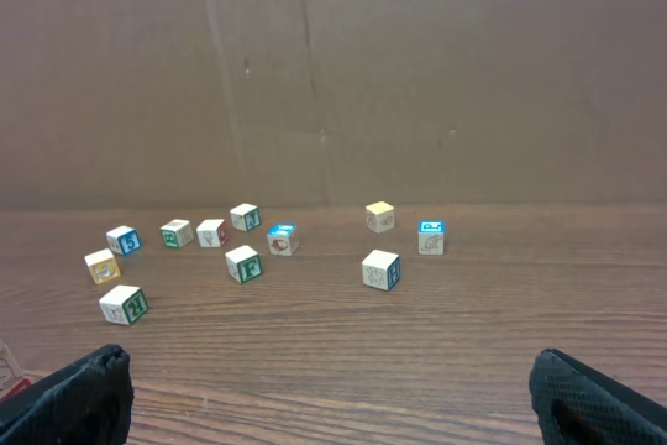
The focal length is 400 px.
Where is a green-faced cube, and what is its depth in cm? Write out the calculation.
Pixel: (122, 303)
Opposite edges: (106, 319), (141, 292)
Apparent span = sqrt((141 - 106)^2 + (319 - 292)^2) = 44 px
True span ≈ 4.5 cm
Depth = focal length * true span / apparent span = 400 * 4.5 / 44 = 40.9 cm
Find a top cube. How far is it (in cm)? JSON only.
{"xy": [381, 214], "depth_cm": 53.2}
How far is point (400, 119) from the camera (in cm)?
56.3
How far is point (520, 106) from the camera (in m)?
0.523
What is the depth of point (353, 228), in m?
0.568
